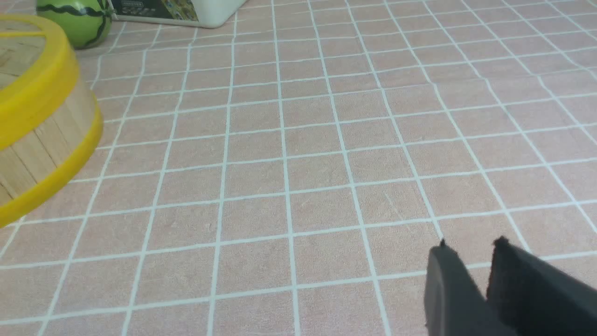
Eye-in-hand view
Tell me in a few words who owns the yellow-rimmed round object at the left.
Can't tell from the photo
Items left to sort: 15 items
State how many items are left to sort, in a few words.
15 items
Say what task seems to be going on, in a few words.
Unclear; perhaps moving objects on a tabletop
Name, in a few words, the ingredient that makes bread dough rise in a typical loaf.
Yeast
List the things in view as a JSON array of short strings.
["tiled surface with pale grid lines", "round yellow-rimmed object", "green object with dark stripes", "white and green box-like object", "dark gripper fingers"]
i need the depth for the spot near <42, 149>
Around 31.3 cm.
